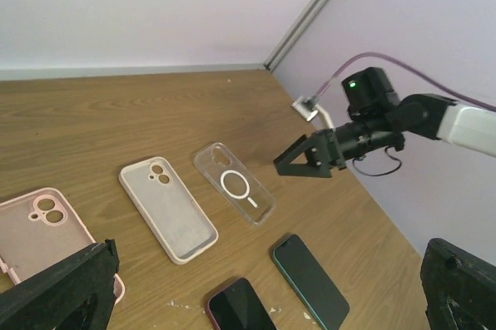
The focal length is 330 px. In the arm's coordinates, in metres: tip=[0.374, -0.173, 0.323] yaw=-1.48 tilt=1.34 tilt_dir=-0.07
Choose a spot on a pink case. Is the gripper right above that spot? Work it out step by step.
Pink case: at (34, 243)
Going straight down, the gripper lands: below the picture
Error right in the picture ~ -0.087 m
Error up in the picture ~ 0.131 m
Picture right, in the arm's axes = (cos(yaw), sin(yaw)) = (cos(-1.48), sin(-1.48)) = (0.091, -0.996)
Picture up, in the arm's axes = (-sin(yaw), cos(yaw)) = (0.996, 0.091)
Move = error right * picture right + error up * picture up = -0.087 * (0.091, -0.996) + 0.131 * (0.996, 0.091) = (0.123, 0.099) m
New position = tip + move = (0.374, -0.173) + (0.123, 0.099) = (0.497, -0.074) m
Length of the move = sqrt(0.123**2 + 0.099**2) = 0.158 m
Lined up (within 0.02 m)? 0.158 >= 0.02, so no
